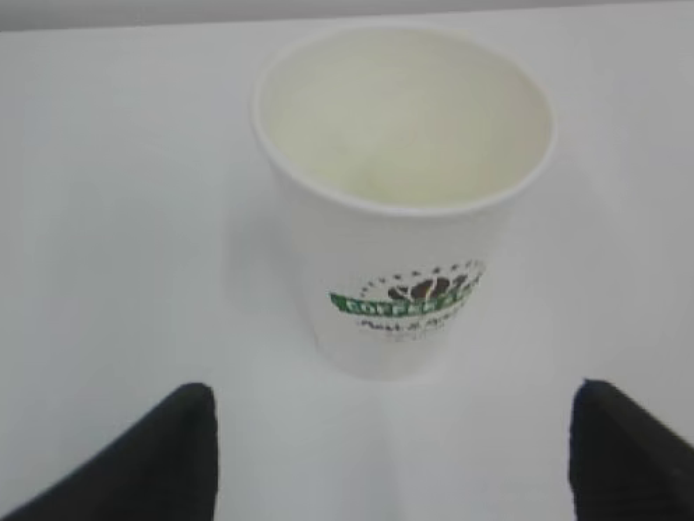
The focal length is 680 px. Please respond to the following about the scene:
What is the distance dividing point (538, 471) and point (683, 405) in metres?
0.067

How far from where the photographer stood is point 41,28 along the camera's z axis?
0.429 meters

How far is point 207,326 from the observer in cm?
28.5

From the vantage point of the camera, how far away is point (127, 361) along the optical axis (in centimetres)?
27.4

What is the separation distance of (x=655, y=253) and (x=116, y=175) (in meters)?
0.256

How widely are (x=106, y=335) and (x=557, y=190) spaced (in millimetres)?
217

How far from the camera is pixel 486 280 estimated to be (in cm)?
30.1

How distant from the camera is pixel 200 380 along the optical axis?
0.269 m

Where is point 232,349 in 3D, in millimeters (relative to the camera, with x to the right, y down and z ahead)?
(-46, 36, 278)

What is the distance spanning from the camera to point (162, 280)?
29.9 cm

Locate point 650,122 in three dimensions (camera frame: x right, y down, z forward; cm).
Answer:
(16.4, -7.5, 36.6)

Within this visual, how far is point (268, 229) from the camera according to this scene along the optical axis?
1.040ft

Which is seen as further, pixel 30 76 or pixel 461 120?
pixel 30 76

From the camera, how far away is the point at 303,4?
438mm

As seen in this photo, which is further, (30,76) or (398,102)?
(30,76)

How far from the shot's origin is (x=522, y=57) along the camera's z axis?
1.311 feet

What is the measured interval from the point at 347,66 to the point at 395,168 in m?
0.048

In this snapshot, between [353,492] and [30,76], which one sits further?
[30,76]

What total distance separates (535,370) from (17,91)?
298mm

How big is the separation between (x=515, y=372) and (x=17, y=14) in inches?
14.02

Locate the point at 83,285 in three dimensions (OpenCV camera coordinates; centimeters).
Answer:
(-11.0, 1.0, 29.6)
